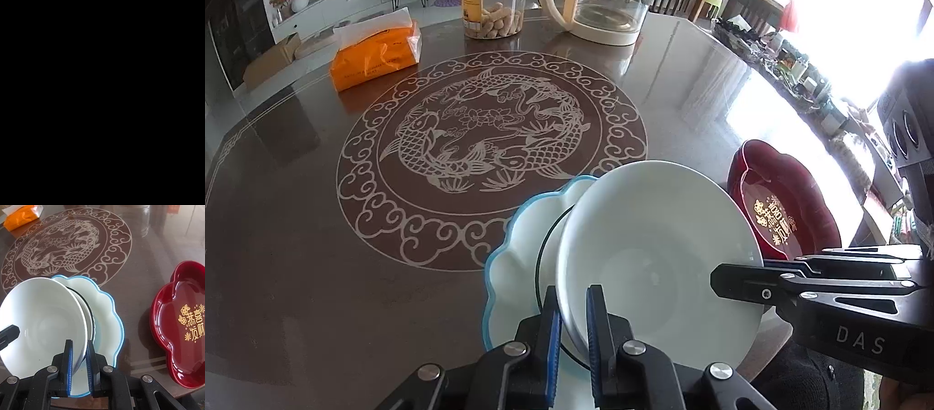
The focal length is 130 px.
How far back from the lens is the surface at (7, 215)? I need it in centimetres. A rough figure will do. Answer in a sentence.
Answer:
It's 30 cm away.
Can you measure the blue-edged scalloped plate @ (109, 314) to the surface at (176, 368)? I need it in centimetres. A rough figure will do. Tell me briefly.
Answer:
Estimated: 13 cm.
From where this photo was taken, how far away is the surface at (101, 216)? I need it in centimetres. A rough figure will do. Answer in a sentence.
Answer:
Its depth is about 29 cm.
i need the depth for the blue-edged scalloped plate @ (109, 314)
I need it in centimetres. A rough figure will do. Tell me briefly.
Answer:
17 cm, roughly.
